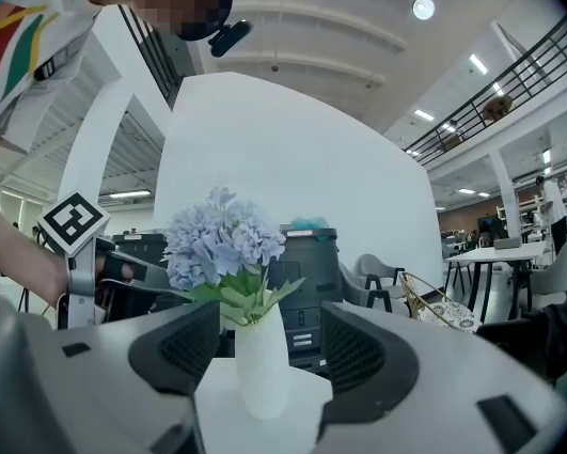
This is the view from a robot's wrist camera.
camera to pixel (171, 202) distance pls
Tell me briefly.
The camera sees pixel (171, 202) at a depth of 1.44 metres.
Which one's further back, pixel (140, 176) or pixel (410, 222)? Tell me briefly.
Comparing pixel (410, 222) and pixel (140, 176), the more distant object is pixel (140, 176).
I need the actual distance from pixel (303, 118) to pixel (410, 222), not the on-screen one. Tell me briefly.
A string stretched from pixel (303, 118) to pixel (410, 222) would measure 2.02 metres.
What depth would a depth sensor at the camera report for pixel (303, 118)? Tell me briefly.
Looking through the camera, pixel (303, 118) is about 1.89 metres away.
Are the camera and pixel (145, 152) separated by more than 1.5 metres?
yes
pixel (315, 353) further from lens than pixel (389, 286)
no
